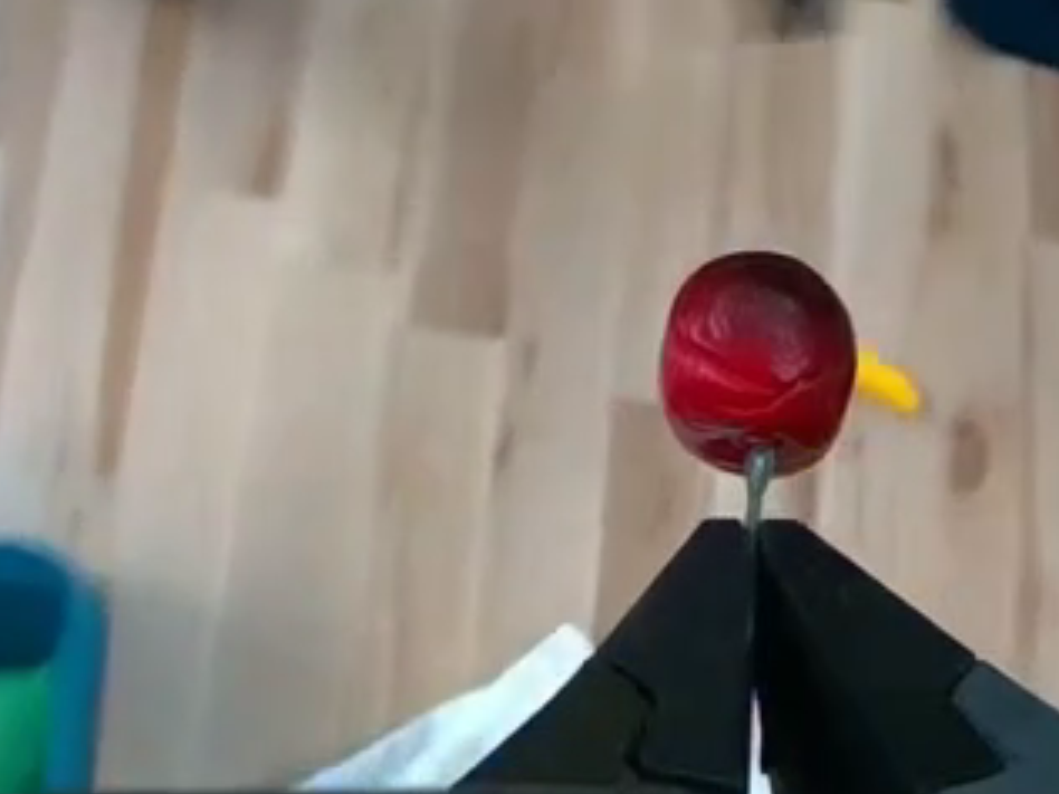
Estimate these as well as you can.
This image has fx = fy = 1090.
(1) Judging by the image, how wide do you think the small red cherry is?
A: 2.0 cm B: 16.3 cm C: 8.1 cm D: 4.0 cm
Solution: A
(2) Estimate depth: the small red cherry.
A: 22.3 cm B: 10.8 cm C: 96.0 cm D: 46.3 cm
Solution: B
